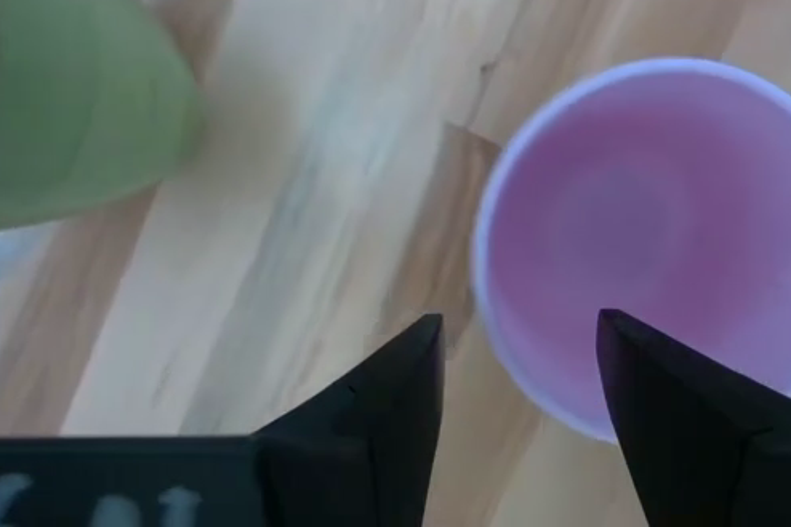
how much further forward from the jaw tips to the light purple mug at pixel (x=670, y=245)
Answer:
0.086 m.
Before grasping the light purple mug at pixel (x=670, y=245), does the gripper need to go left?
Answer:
No.
